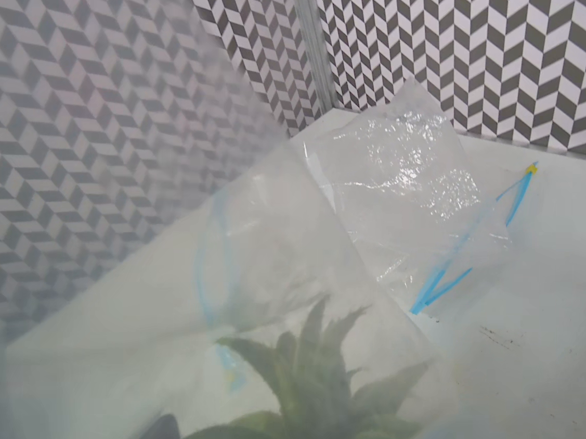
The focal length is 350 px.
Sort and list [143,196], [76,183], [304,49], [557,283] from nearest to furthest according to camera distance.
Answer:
1. [557,283]
2. [76,183]
3. [143,196]
4. [304,49]

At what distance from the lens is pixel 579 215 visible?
379 millimetres

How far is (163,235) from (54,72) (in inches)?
10.51

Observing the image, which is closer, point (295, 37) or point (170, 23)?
point (170, 23)

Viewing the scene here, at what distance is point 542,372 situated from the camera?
281 mm

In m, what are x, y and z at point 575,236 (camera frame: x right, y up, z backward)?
(0.290, -0.016, -0.362)

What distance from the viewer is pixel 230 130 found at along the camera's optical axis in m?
0.671

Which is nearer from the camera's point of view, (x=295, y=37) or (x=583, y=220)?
(x=583, y=220)

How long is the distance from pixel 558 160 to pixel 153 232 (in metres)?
0.607

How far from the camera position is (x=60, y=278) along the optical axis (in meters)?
0.565

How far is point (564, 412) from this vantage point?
0.259m

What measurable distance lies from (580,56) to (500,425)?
0.406m

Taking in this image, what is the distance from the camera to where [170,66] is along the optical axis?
568 millimetres

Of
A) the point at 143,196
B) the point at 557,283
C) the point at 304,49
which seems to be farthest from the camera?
the point at 304,49

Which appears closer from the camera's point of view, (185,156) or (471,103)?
(471,103)

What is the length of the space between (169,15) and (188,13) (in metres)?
0.031

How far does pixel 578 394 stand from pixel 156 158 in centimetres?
60.9

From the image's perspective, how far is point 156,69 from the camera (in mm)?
556

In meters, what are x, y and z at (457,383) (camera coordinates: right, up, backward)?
(0.138, -0.129, -0.294)

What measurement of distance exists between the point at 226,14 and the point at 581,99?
531mm

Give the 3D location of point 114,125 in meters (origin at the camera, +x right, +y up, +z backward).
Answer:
(-0.279, 0.137, -0.545)

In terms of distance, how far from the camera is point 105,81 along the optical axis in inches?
20.35

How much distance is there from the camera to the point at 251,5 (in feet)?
2.018
